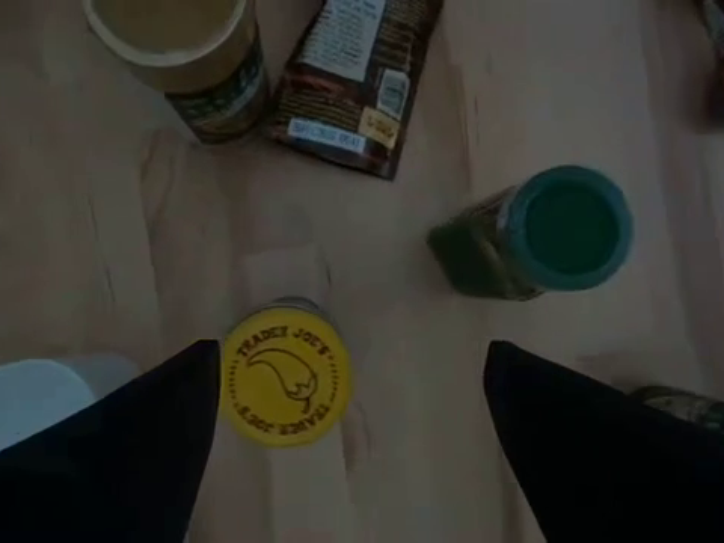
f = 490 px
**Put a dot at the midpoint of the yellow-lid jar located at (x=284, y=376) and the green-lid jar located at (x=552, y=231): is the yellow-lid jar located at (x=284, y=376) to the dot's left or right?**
left

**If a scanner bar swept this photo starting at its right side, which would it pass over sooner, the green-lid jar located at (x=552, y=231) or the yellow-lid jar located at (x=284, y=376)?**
the green-lid jar

